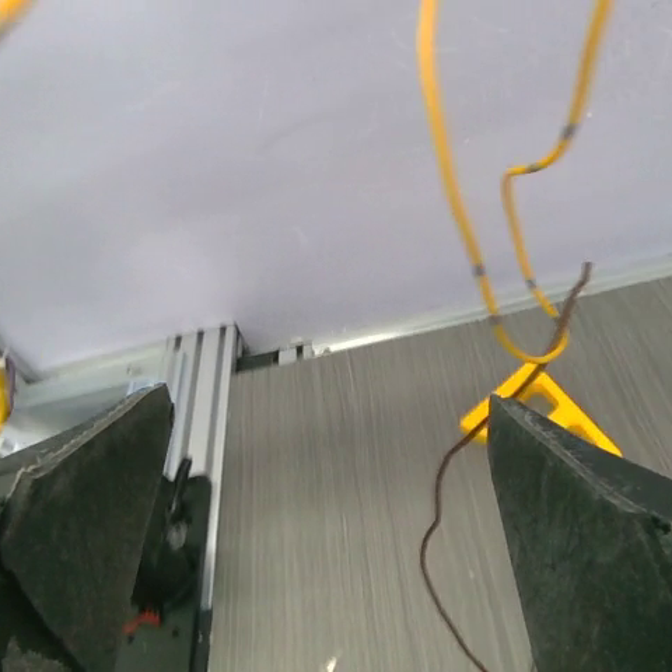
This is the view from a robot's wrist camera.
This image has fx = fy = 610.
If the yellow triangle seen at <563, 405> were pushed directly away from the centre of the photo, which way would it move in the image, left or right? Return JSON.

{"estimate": "right"}

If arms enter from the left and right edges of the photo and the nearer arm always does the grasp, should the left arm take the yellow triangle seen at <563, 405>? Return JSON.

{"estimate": "no"}

